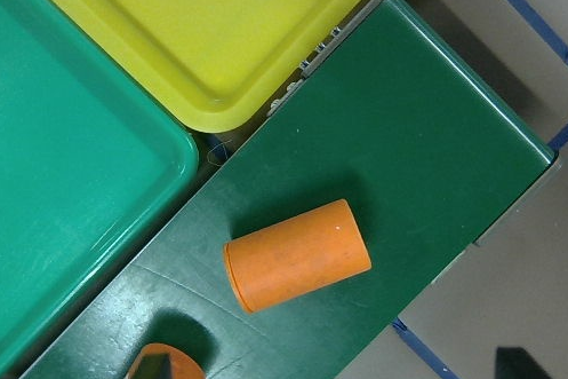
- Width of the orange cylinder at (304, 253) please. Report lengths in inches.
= 1.7
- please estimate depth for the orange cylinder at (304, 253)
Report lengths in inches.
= 12.3
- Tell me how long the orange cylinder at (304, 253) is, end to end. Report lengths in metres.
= 0.082
